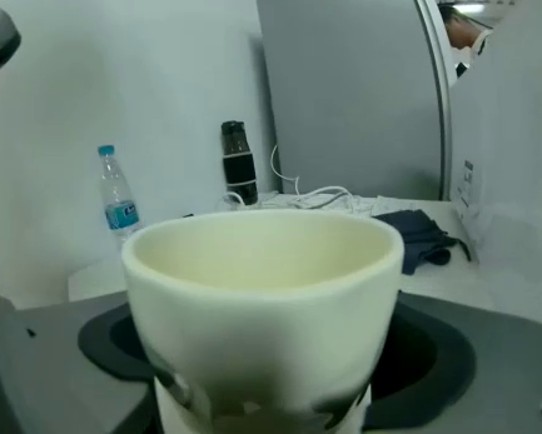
### Where in the image can you see a grey panel?
[358, 90]

### Give me the direct distance from point [177, 170] to point [227, 130]. (Unit: millimetres)
183 millimetres

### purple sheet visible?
No

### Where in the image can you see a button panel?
No button panel in this image

